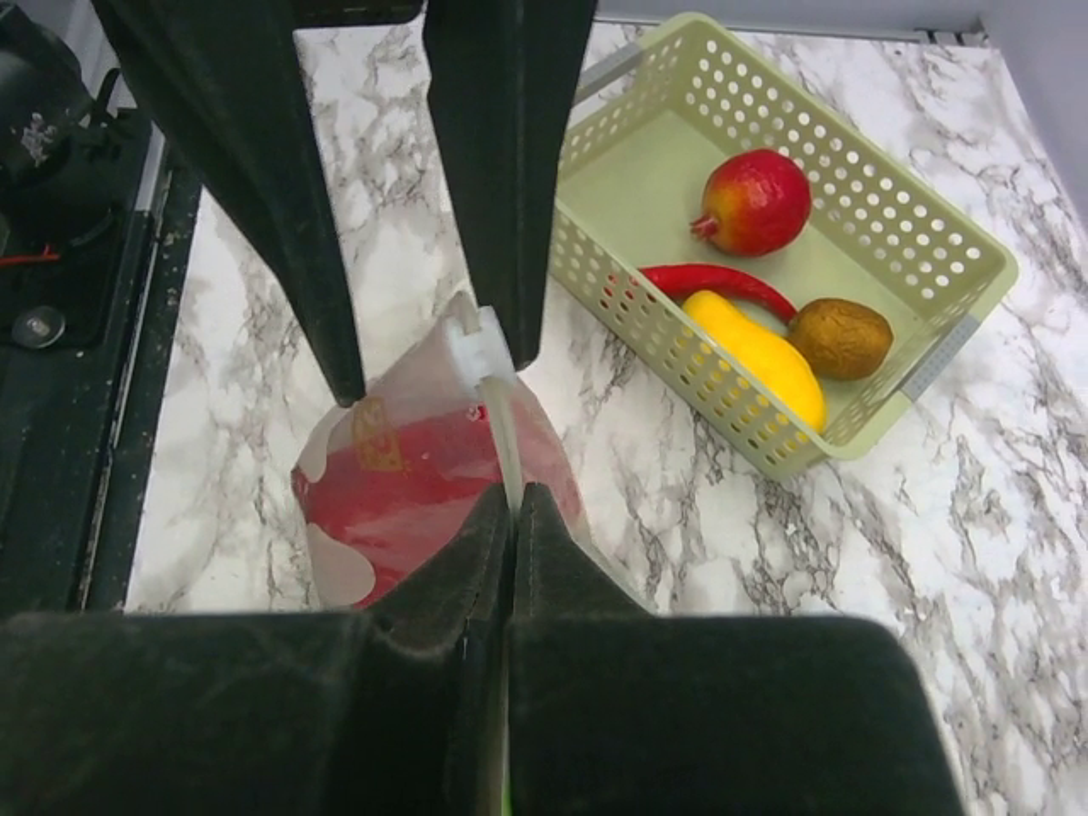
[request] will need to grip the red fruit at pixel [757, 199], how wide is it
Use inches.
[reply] 2.8 in.
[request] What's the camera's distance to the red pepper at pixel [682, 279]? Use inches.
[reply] 18.0 in.
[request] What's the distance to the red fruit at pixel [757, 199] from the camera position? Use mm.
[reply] 446 mm.
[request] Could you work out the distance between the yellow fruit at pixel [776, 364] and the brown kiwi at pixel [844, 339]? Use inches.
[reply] 2.6 in.
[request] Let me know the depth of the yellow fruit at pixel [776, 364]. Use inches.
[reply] 16.0 in.
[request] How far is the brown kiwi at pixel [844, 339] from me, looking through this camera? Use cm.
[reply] 43.5 cm.
